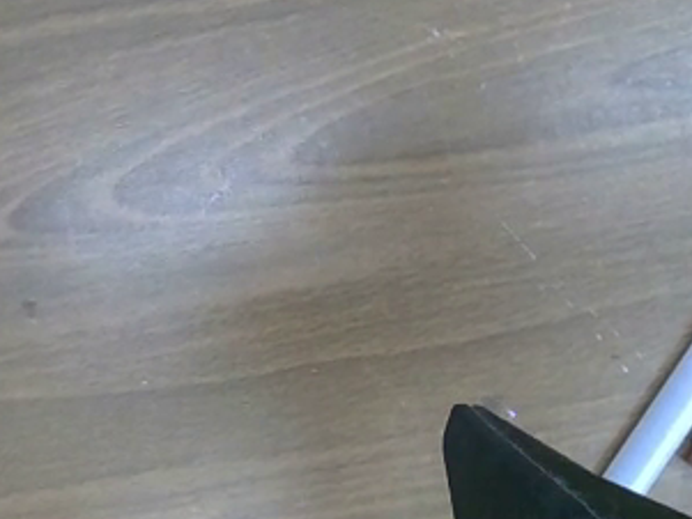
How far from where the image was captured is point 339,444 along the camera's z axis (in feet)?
0.94

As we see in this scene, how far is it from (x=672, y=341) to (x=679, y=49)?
3.39 inches

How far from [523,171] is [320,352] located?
8.2 cm

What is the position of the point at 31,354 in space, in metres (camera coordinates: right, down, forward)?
(-0.103, 0.031, 0.284)

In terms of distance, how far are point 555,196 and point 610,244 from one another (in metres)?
0.02

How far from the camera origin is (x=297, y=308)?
0.28 meters

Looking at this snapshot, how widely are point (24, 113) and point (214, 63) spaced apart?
0.06 meters

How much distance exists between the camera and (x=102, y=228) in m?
0.28

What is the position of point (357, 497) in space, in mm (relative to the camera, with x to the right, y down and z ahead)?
(3, 76, 288)

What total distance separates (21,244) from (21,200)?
14 mm

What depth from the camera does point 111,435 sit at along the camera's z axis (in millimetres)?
286

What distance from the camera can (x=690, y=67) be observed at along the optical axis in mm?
280

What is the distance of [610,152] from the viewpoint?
281 millimetres

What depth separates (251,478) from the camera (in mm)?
287

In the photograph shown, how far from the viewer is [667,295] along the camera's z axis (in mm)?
284

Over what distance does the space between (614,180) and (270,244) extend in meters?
0.10

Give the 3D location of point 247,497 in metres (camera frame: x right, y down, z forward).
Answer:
(-0.032, 0.077, 0.288)

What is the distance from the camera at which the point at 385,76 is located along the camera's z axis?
0.28 meters
